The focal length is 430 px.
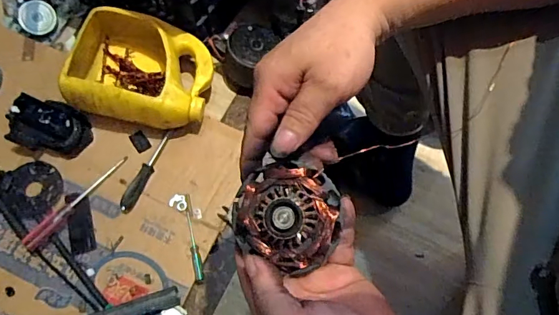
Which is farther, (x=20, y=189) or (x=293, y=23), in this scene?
(x=293, y=23)

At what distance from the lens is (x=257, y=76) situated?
0.291m

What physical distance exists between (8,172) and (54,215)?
4.92 inches

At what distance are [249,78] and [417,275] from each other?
44.5 cm

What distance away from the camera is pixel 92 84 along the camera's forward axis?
0.658 meters

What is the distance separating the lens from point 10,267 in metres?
0.683

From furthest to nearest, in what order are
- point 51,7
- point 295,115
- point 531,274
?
point 51,7 > point 531,274 > point 295,115

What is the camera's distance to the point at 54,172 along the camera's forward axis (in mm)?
722

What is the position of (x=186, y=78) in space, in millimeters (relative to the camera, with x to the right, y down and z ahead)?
(-175, -149, 809)

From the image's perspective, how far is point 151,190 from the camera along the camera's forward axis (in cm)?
71.0

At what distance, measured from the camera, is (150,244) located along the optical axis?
2.242ft

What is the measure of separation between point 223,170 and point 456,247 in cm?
40.1

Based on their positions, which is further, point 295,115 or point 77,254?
point 77,254

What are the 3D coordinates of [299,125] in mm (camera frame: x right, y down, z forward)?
(13, -22, 288)

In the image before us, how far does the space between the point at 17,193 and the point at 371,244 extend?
1.916 ft

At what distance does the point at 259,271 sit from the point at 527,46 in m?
0.282

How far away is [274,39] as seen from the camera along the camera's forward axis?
769 mm

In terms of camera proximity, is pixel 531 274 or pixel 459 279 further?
pixel 459 279

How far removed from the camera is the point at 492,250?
0.338m

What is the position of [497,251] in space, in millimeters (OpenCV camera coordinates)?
(171, 74, 335)

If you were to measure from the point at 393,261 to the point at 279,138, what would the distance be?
1.573 ft

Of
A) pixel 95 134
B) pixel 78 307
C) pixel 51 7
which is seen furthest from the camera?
pixel 51 7

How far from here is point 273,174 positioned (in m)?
0.301
